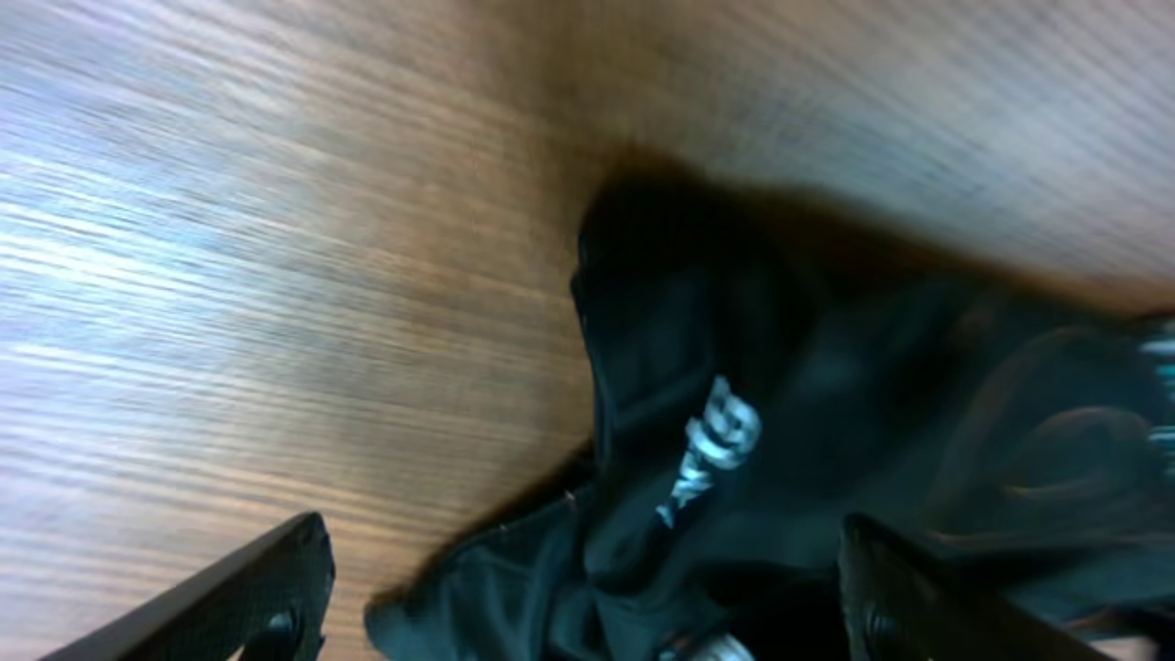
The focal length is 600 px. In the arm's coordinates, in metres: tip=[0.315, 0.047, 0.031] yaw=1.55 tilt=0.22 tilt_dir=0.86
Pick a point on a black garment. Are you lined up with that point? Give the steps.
Black garment: at (961, 403)
Spot straight below the gripper: (552, 378)
Error right in the image ≈ 0.080 m
Error up in the image ≈ 0.004 m
Image right, in the arm's axes = (cos(yaw), sin(yaw)) = (cos(1.55), sin(1.55)) = (0.021, 1.000)
Image up, in the arm's axes = (-sin(yaw), cos(yaw)) = (-1.000, 0.021)
Move = error right × image right + error up × image up = 0.080 × (0.021, 1.000) + 0.004 × (-1.000, 0.021) = (-0.002, 0.080) m
Target = tip + move = (0.315, 0.047) + (-0.002, 0.080) = (0.313, 0.127) m
Distance to move = √((-0.002)² + 0.080²) = 0.080 m
Lined up (within 0.02 m)? 0.080 ≥ 0.02, so no
